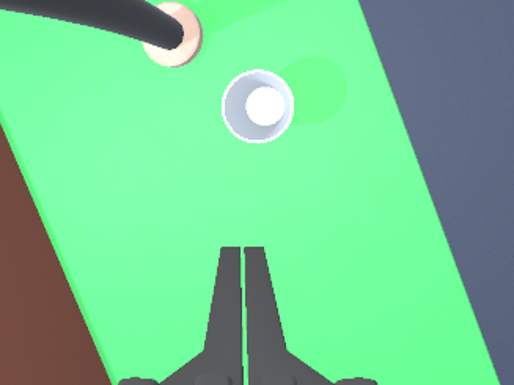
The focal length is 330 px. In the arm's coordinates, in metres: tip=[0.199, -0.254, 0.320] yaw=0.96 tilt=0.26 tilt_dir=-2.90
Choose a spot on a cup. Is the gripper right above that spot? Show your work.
Cup: at (258, 106)
Spot straight below the gripper: (291, 139)
Offset right in the picture ~ -0.045 m
Offset up in the picture ~ 0.049 m
Picture right, in the arm's axes = (cos(yaw), sin(yaw)) = (cos(0.96), sin(0.96)) = (0.574, 0.819)
Picture up, in the arm's axes = (-sin(yaw), cos(yaw)) = (-0.819, 0.574)
Move = offset right * picture right + offset up * picture up = -0.045 * (0.574, 0.819) + 0.049 * (-0.819, 0.574) = (-0.066, -0.009) m
Goal = tip + move = (0.199, -0.254) + (-0.066, -0.009) = (0.133, -0.263) m
Distance to move = sqrt((-0.066)**2 + (-0.009)**2) = 0.067 m
Lined up (within 0.02 m)? 0.067 >= 0.02, so no
